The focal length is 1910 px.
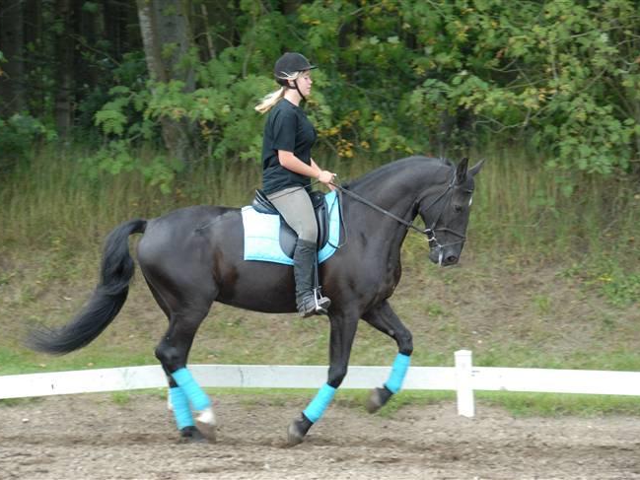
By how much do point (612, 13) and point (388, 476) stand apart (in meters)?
11.1

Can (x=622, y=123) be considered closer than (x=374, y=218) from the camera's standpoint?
No

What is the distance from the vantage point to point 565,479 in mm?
13161

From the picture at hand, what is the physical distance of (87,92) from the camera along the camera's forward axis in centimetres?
3021

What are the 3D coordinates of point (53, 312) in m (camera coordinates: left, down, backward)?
(3.16, 0.87, -22.69)

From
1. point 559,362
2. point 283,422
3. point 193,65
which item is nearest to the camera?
point 283,422

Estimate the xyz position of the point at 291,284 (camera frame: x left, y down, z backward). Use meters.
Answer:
(0.23, 0.35, -15.26)

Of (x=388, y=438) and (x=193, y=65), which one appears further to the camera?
(x=193, y=65)

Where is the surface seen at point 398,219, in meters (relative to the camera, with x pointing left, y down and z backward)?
(-0.63, -0.17, -15.34)

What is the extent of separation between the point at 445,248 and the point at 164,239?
2.26 meters

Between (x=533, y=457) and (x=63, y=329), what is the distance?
13.4 ft

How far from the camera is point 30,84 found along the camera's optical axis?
3000cm

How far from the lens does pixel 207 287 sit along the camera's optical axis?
15.3 meters

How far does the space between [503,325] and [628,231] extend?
2788mm

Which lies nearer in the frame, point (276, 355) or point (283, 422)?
point (283, 422)

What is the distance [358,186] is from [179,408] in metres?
2.34

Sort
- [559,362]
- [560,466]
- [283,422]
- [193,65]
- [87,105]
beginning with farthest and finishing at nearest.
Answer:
[87,105], [193,65], [559,362], [283,422], [560,466]

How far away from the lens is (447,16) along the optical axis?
76.0 feet

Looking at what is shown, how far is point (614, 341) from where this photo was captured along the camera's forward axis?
68.6ft

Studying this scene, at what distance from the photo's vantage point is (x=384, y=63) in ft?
82.0

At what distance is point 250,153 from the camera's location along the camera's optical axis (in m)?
22.2

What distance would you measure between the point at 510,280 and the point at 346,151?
3.25 meters

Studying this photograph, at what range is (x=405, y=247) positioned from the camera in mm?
23831
